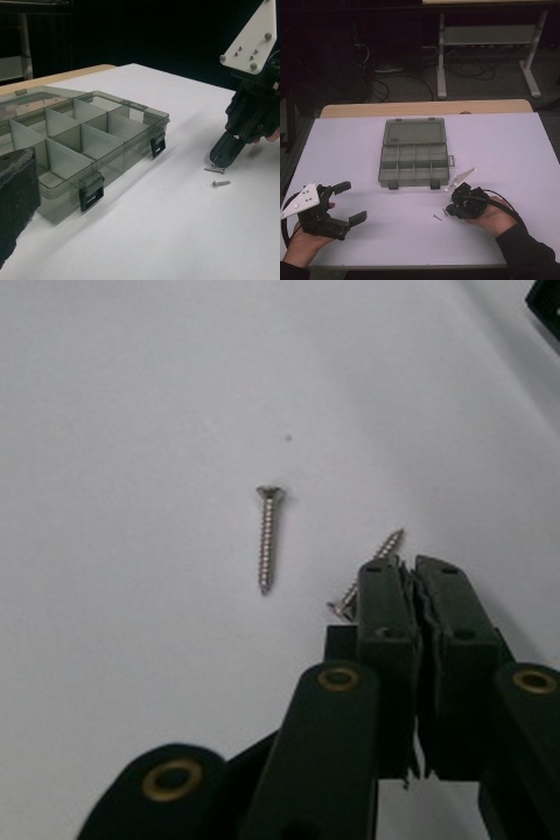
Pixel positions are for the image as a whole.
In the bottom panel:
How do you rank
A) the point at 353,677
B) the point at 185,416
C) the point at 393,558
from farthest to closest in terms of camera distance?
1. the point at 185,416
2. the point at 393,558
3. the point at 353,677

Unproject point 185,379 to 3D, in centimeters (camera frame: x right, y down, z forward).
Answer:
(-2.4, -4.6, 13.5)

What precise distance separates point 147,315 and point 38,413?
3.9cm

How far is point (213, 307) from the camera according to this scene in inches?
5.49

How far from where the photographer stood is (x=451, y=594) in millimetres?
76

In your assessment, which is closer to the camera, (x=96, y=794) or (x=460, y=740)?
(x=460, y=740)

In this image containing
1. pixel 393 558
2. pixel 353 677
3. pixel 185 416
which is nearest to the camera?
pixel 353 677

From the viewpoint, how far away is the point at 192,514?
125 mm

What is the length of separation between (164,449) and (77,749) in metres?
0.07

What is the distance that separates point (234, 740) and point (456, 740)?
0.182 feet

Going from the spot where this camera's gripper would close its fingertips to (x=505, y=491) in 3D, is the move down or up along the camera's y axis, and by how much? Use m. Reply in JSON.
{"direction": "up", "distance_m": 0.022}

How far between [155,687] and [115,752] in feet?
0.05

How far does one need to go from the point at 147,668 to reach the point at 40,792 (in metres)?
0.03

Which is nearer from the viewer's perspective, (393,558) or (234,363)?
(393,558)

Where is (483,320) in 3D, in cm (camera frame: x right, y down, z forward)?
(5.2, -6.1, 12.2)

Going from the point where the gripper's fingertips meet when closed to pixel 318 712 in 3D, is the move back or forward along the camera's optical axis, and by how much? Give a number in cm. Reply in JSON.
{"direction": "back", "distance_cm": 5.3}

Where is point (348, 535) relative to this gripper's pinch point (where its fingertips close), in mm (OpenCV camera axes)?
(-10, -12, 5)

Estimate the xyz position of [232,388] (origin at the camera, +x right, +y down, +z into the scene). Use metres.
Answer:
(-0.012, -0.043, 0.131)

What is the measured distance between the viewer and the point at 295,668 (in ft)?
0.36

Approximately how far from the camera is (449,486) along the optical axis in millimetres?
113

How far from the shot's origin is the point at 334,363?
5.02 inches

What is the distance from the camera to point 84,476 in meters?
0.13

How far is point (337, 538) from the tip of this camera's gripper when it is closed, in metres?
0.02

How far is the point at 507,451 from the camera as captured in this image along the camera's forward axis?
11.2 centimetres

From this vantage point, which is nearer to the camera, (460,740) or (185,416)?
(460,740)

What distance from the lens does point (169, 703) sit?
114 mm

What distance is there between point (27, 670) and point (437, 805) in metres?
0.09
